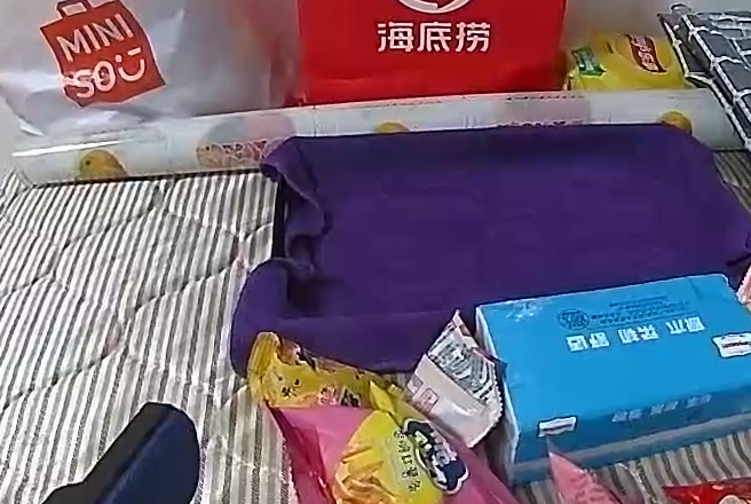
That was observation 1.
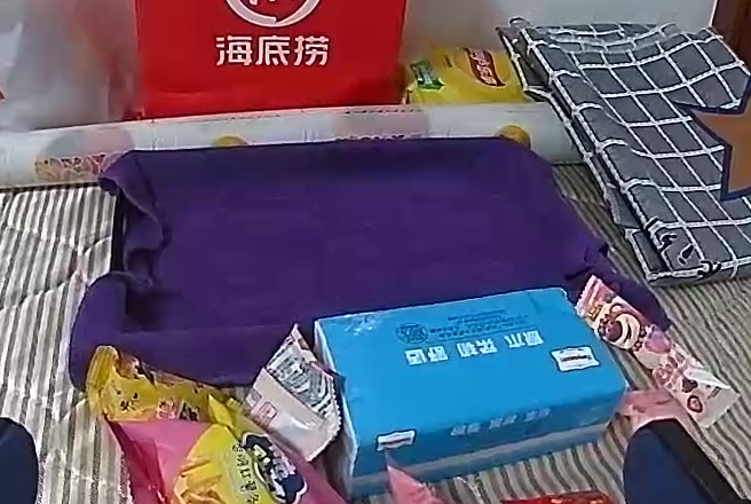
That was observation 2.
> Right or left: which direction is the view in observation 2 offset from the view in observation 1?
right
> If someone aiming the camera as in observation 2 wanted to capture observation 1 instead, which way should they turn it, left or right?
left
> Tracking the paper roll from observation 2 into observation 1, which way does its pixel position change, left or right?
right
